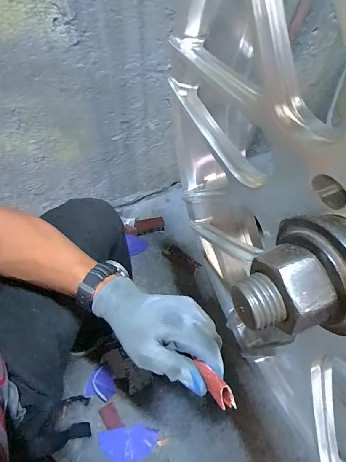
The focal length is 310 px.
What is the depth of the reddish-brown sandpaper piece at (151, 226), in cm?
97.7
